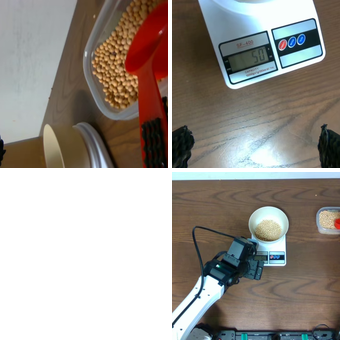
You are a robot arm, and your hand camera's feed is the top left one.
the container at (96, 88) left-right relation to gripper = Right.
